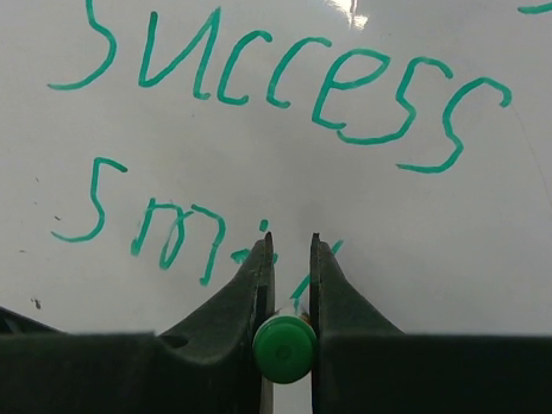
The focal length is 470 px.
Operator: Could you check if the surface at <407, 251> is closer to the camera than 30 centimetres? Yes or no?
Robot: Yes.
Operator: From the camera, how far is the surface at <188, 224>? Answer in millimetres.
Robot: ~204 millimetres.
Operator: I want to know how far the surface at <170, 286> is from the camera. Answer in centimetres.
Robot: ~21.8 centimetres.
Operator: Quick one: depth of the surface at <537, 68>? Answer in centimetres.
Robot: ~15.0 centimetres.
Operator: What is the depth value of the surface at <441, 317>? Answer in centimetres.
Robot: ~19.3 centimetres.
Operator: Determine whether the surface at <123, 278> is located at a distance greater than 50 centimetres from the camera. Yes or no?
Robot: No.
